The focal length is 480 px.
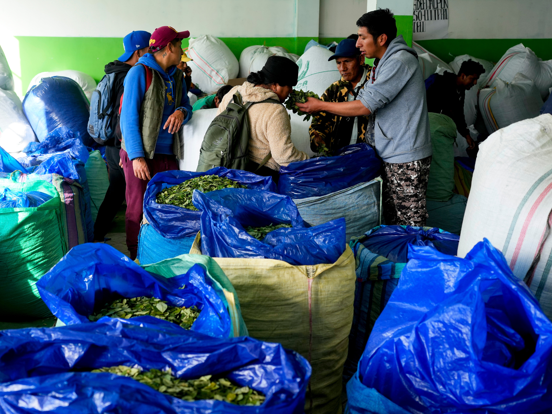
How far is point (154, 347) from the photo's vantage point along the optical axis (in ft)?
3.07

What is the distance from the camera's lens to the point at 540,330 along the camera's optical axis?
0.93 m

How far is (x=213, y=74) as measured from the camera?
17.2 ft

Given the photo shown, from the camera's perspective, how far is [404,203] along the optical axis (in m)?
2.43

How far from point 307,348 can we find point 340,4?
5.33 metres

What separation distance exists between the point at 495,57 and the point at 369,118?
4340 mm

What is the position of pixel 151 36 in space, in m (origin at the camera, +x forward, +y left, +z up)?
(2.67, 0.69, 0.95)

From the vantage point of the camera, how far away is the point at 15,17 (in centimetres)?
519

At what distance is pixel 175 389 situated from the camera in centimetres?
87

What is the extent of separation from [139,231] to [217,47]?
3.29 m

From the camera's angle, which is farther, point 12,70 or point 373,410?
point 12,70

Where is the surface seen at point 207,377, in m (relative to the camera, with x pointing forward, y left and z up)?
(0.92, 0.13, -0.33)

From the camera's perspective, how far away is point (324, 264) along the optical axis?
1.37m

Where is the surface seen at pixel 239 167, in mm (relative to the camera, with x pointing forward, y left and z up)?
(2450, 189, 202)

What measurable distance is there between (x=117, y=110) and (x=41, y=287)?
2060mm

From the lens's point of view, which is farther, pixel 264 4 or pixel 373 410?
pixel 264 4

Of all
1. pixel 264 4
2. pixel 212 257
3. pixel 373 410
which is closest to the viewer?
pixel 373 410

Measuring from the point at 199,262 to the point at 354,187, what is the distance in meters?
1.31

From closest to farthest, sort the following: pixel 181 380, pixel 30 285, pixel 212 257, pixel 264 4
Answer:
1. pixel 181 380
2. pixel 212 257
3. pixel 30 285
4. pixel 264 4

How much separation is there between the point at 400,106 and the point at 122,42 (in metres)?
3.62

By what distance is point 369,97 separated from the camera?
2.27 meters

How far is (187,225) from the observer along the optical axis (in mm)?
1906

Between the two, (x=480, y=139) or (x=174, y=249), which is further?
(x=480, y=139)
